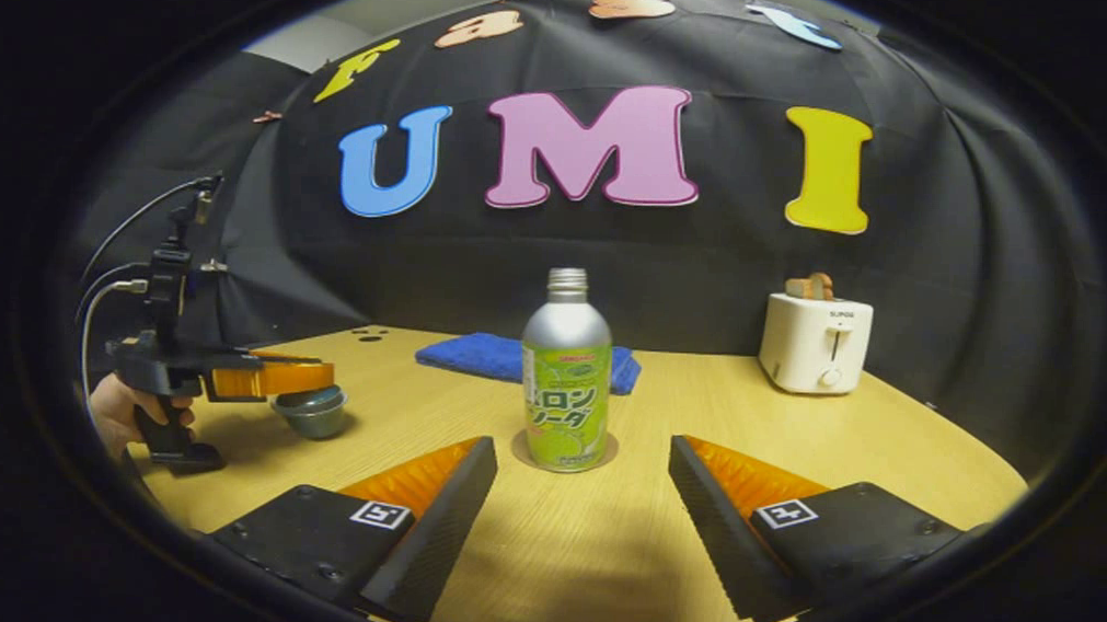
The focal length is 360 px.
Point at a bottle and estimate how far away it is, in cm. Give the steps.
Pixel: (568, 331)
Edge pixels: (523, 370), (610, 370)
Size in the image = 610 − 523 = 87 px
Physical size ≈ 6.1 cm
Depth = focal length × physical size / size in the image = 360 × 6.1 / 87 = 25.2 cm
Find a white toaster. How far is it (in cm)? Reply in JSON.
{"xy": [817, 331], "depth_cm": 38.2}
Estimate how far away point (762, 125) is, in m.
0.430
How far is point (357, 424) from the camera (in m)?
0.319
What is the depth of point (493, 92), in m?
0.529
